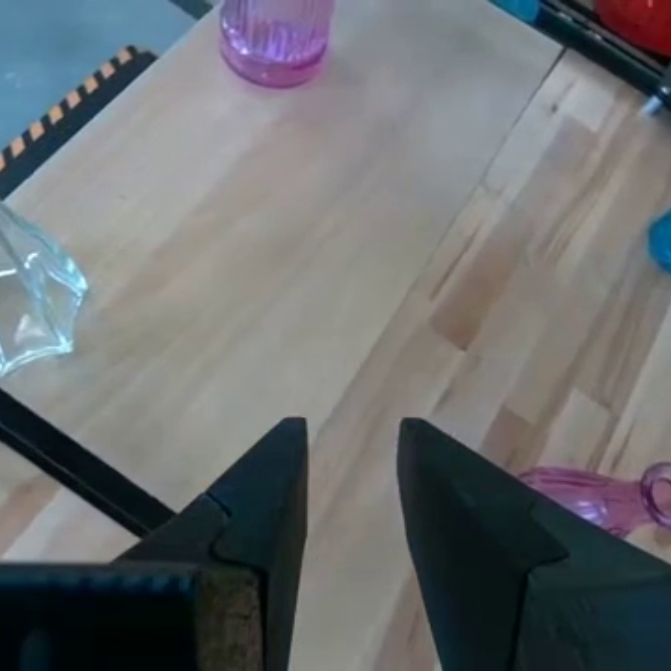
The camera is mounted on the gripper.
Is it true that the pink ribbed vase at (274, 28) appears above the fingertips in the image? Yes.
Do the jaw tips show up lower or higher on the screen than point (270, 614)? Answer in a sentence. In the 2D image, the jaw tips appear higher than point (270, 614).
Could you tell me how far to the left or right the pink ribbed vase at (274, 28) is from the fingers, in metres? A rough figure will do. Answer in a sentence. Measured left/right from the fingertips, the pink ribbed vase at (274, 28) sits 0.03 m left.
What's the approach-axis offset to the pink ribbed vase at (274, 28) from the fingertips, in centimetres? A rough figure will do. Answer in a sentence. The axial distance from the jaws to the pink ribbed vase at (274, 28) is 27 cm.
